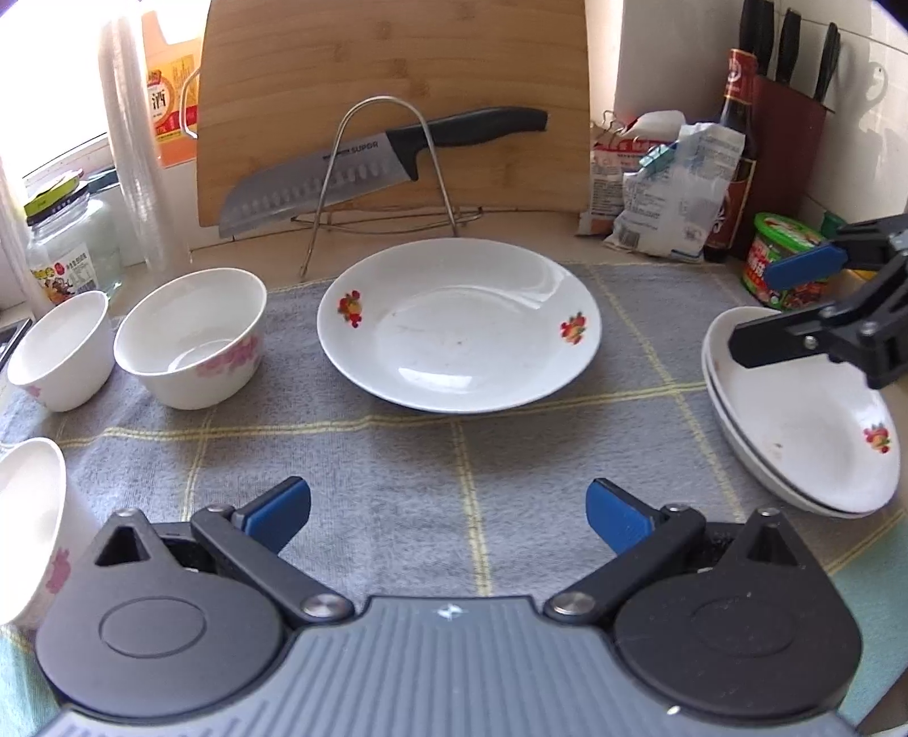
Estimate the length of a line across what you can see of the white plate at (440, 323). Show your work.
Physical span ≈ 17.4 cm
Opposite edges: (317, 325), (600, 325)
Span in pixels = 600 − 317 = 283 px
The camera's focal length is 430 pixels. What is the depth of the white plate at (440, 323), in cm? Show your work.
Distance from the camera = focal length × physical span ÷ span in pixels = 430 × 17.4 ÷ 283 = 26.4 cm
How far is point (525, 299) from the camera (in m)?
0.306
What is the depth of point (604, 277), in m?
0.348
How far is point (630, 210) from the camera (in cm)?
36.1
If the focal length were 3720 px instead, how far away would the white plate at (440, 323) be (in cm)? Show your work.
Distance from the camera = focal length × physical span ÷ span in pixels = 3720 × 17.4 ÷ 283 = 228.7 cm
